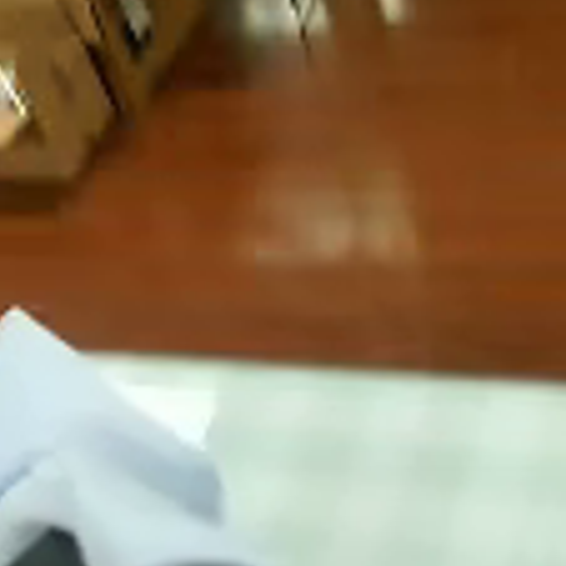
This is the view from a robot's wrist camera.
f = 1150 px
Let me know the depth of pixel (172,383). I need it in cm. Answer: 86.7
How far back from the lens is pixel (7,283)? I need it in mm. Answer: 1818
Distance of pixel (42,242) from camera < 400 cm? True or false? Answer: True
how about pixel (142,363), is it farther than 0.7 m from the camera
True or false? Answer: True
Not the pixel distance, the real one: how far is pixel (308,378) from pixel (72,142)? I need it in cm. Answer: 126.2
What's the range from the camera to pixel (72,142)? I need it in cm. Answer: 199.8
